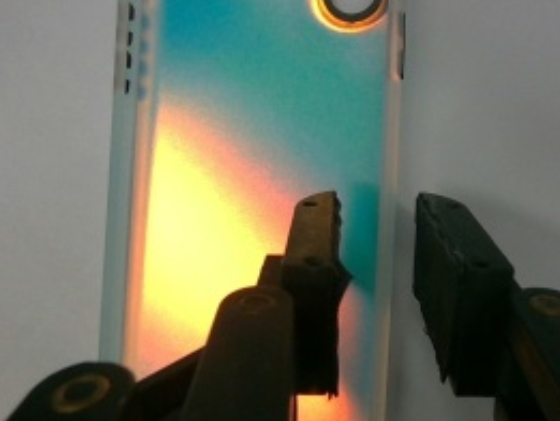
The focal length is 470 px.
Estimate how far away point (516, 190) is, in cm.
11.3
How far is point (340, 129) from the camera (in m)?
0.120
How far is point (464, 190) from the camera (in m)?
0.115
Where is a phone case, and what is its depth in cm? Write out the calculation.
Pixel: (258, 74)
Edge pixels: (110, 188), (393, 203)
Size in the image = √((393 − 110)² + (203 − 188)²) = 283 px
Actual size ≈ 7.8 cm
Depth = focal length × actual size / size in the image = 470 × 7.8 / 283 = 13.0 cm
